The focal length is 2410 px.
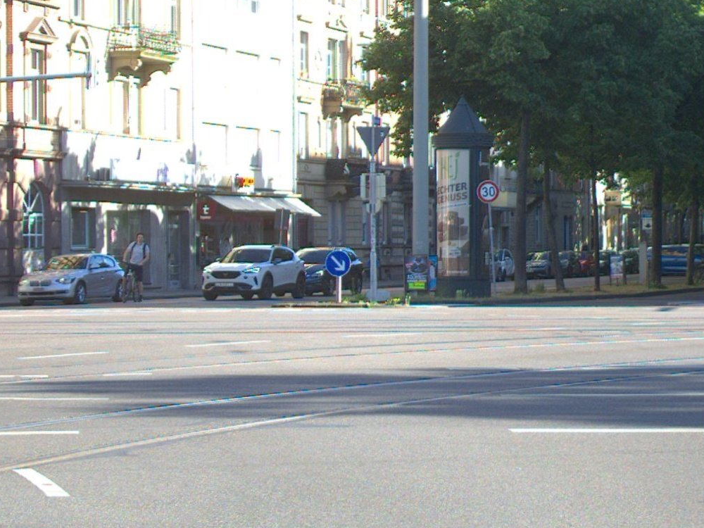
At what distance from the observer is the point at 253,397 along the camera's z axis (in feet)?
65.1

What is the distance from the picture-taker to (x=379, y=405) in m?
19.0

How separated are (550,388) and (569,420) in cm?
310

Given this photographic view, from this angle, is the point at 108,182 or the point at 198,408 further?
the point at 108,182

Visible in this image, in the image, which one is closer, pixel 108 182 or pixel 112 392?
pixel 112 392

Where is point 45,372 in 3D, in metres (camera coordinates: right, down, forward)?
(-2.98, 1.04, 23.56)

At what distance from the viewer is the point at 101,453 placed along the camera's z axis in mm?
15285

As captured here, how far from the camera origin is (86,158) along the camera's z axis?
7707 cm

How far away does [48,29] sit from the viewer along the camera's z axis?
74.3 metres

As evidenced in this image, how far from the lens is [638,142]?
79.3m

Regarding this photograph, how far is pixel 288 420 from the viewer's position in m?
17.6

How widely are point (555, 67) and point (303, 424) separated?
51.7 meters

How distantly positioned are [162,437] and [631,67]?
5362 cm

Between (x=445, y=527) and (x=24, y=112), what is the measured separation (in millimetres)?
62876

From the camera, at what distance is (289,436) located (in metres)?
16.4

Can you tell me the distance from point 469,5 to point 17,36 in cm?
1443

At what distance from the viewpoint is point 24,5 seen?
73.4 metres

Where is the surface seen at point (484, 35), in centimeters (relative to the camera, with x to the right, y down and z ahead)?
(371, -638, 6760)

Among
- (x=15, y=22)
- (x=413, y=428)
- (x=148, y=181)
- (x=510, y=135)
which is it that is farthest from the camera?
(x=148, y=181)

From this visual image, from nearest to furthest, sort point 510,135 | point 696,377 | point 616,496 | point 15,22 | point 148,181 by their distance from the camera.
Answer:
1. point 616,496
2. point 696,377
3. point 510,135
4. point 15,22
5. point 148,181

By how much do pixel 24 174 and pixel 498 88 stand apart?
14.6m

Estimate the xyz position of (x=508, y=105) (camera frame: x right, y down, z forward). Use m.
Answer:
(4.58, -4.60, 70.35)

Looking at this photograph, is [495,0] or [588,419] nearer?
[588,419]
